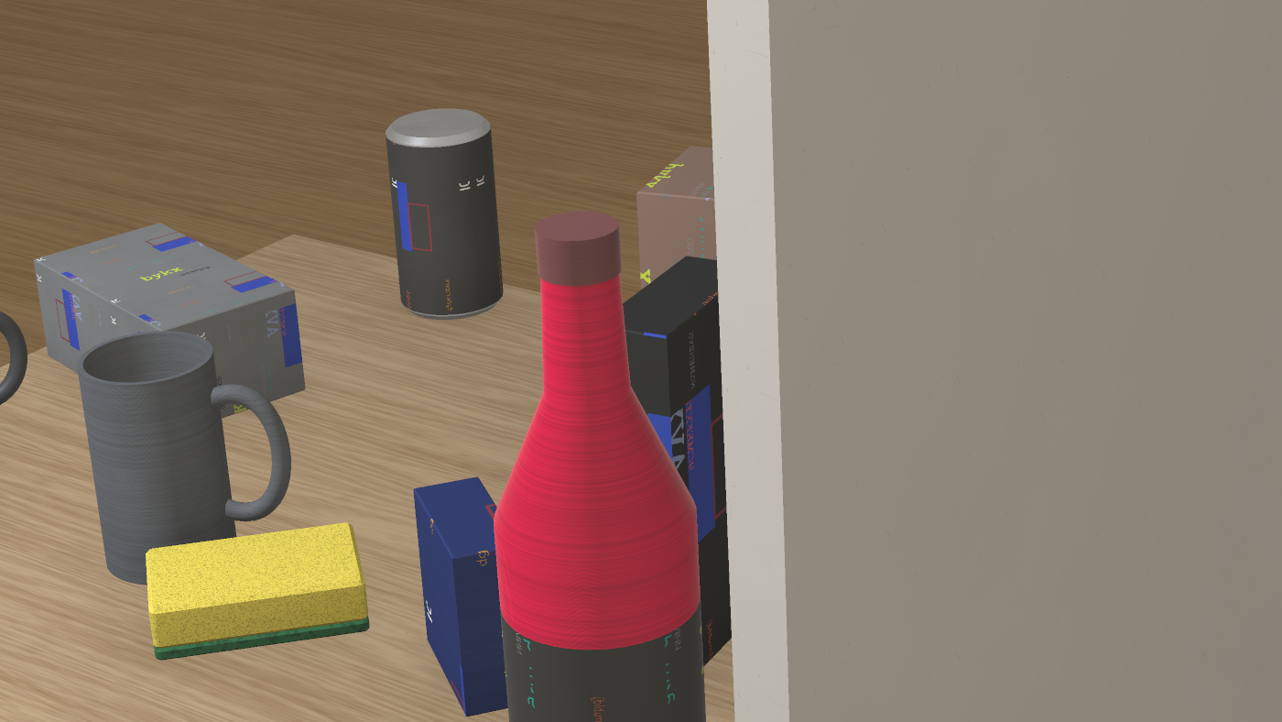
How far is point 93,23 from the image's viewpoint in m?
4.76

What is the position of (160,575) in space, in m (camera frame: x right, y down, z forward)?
(-0.238, 0.106, 1.261)

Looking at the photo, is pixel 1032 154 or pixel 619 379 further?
pixel 619 379

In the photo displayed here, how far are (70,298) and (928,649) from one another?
84.8cm

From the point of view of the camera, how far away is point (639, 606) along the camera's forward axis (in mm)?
927

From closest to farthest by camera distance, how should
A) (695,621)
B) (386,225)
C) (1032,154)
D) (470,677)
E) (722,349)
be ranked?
(722,349) < (1032,154) < (695,621) < (470,677) < (386,225)

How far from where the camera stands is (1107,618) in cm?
94.5

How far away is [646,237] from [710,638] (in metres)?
0.20

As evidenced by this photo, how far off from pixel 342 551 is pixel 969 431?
20.73 inches

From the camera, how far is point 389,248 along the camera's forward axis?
11.798 ft

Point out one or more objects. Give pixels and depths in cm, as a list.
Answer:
- box (462,590): 115.2 cm

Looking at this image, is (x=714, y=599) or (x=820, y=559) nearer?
(x=820, y=559)

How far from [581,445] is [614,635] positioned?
72 mm

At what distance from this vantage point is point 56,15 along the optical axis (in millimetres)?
4827

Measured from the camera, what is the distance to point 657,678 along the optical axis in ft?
3.09

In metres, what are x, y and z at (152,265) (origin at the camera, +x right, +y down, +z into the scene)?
(-0.298, -0.058, 1.551)

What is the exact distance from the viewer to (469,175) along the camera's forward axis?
158.5cm

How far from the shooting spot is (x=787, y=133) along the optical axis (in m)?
0.69
